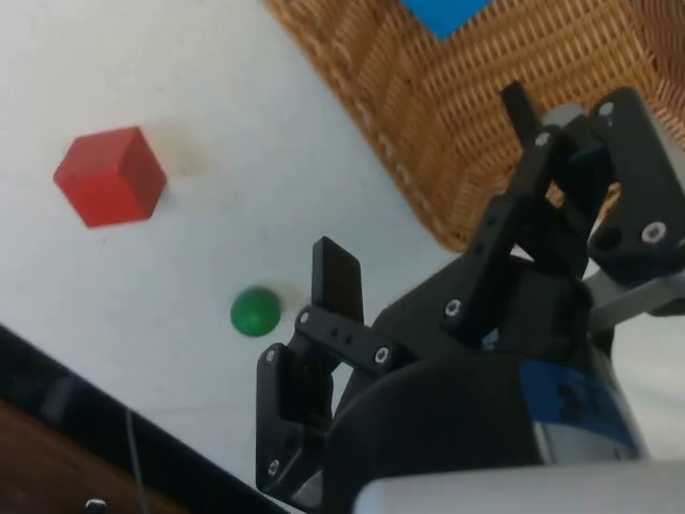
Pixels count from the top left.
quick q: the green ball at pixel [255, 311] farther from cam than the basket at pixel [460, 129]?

Yep

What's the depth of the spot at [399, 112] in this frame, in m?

Roughly 0.397m from the viewpoint.

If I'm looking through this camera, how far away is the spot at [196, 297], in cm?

Depth: 59.8cm.

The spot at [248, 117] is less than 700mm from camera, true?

Yep

